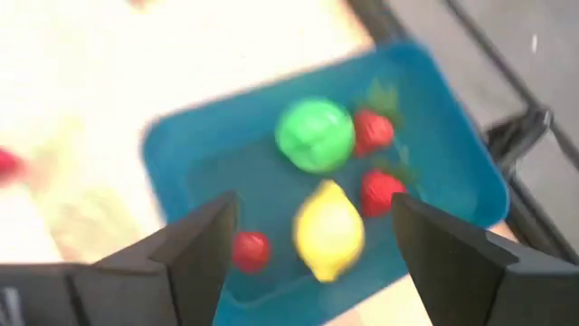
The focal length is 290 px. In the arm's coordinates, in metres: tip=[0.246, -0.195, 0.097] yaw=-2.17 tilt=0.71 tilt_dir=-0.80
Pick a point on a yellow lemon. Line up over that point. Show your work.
Yellow lemon: pixel (327, 230)
Spot straight below the gripper: (278, 234)
Offset right in the image ≈ 0.024 m
Offset up in the image ≈ -0.001 m
Image right, in the arm's axes = (cos(yaw), sin(yaw)) = (cos(-2.17), sin(-2.17)) = (-0.564, -0.826)
Image up, in the arm's axes = (-sin(yaw), cos(yaw)) = (0.826, -0.564)
Move = offset right × image right + offset up × image up = 0.024 × (-0.564, -0.826) + (-0.001) × (0.826, -0.564) = (-0.014, -0.019) m
Target = tip + move = (0.246, -0.195) + (-0.014, -0.019) = (0.232, -0.214) m
Length of the move = √((-0.014)² + (-0.019)²) = 0.024 m
Lined up before moving (within 0.02 m)? 0.024 ≥ 0.02, so no
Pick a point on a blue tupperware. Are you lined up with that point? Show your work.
Blue tupperware: pixel (173, 163)
Spot straight below the gripper: (278, 234)
Offset right in the image ≈ -0.073 m
Offset up in the image ≈ 0.042 m
Image right, in the arm's axes = (cos(yaw), sin(yaw)) = (cos(-2.17), sin(-2.17)) = (-0.564, -0.826)
Image up, in the arm's axes = (-sin(yaw), cos(yaw)) = (0.826, -0.564)
Move = offset right × image right + offset up × image up = -0.073 × (-0.564, -0.826) + 0.042 × (0.826, -0.564) = (0.076, 0.037) m
Target = tip + move = (0.246, -0.195) + (0.076, 0.037) = (0.322, -0.158) m
Length of the move = √(0.076² + 0.037²) = 0.085 m
Lined up (within 0.02 m)? 0.085 ≥ 0.02, so no
